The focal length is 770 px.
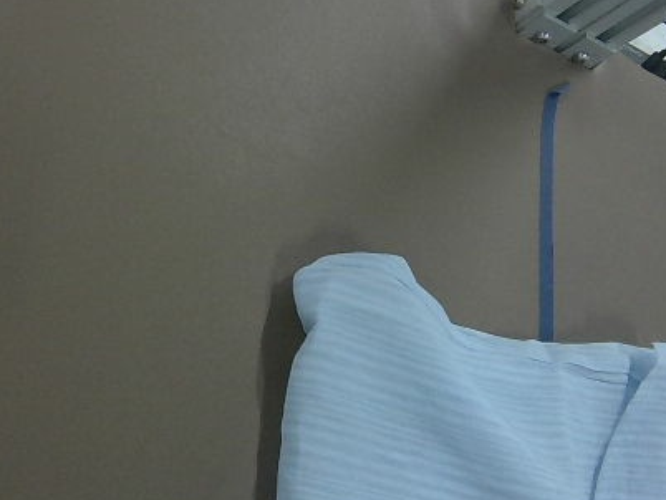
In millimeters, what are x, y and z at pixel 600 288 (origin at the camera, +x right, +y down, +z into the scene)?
(153, 22, 454)

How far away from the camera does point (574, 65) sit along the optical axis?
1.621 ft

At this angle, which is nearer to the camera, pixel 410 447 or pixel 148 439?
pixel 148 439

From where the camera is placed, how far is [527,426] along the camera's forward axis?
0.385m

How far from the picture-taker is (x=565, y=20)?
0.460m

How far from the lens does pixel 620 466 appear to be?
41.1cm

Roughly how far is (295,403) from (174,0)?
194mm

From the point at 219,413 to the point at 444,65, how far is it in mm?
237

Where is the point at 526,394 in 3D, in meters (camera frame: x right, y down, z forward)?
(0.095, 0.072, 0.392)

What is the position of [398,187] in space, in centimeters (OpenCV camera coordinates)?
(3.3, -3.2, 39.5)

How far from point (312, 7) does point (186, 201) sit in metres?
0.136

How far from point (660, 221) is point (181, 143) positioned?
12.46 inches

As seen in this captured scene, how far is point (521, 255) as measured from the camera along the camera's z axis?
42.8 centimetres

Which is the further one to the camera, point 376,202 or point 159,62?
point 376,202

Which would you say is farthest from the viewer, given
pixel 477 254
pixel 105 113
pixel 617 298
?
pixel 617 298

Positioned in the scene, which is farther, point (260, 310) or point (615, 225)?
point (615, 225)

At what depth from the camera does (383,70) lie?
1.350ft

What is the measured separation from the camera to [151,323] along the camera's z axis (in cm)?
30.8

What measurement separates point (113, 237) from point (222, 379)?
0.074m

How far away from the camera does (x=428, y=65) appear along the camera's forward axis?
16.93 inches

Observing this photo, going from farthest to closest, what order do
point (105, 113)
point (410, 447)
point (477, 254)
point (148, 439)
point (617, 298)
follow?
1. point (617, 298)
2. point (477, 254)
3. point (410, 447)
4. point (105, 113)
5. point (148, 439)

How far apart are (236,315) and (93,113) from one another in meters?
0.105

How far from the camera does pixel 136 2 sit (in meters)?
0.345
